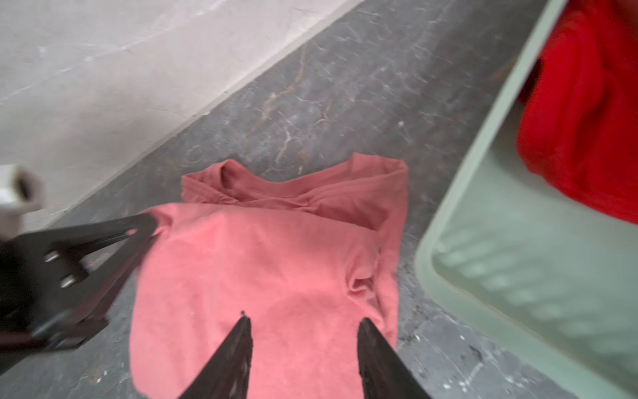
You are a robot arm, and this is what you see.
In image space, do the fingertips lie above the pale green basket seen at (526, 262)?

no

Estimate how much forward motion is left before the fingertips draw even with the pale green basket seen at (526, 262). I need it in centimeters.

approx. 6.5 centimeters

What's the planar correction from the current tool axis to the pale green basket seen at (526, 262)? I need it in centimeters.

16.5 centimeters to the right, then 2.6 centimeters down

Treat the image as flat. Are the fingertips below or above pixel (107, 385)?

above

